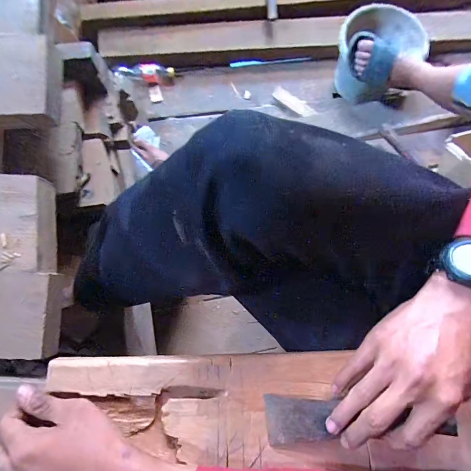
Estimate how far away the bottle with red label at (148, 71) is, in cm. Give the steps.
Opposite edges: (113, 70), (175, 73)
True size ≈ 23.2 cm
Apparent size = sqrt((175 - 113)^2 + (73 - 70)^2) = 62 px
Focal length ≈ 310 px
Depth = focal length * true size / apparent size = 310 * 23.2 / 62 = 116.0 cm
